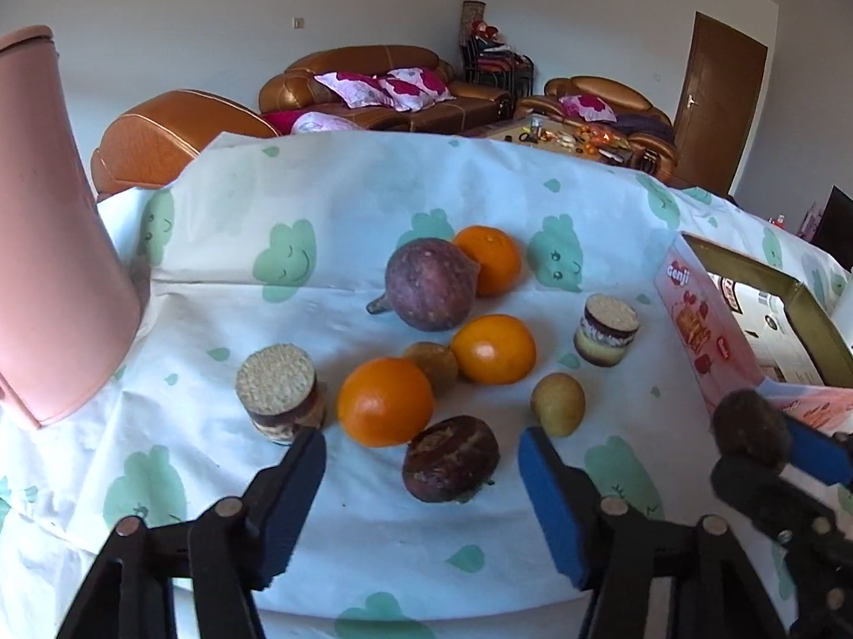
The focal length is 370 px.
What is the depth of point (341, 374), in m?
0.18
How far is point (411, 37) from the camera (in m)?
2.71
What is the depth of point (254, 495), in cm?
7.6
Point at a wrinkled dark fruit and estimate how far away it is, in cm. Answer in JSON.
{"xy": [453, 456], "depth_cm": 11.7}
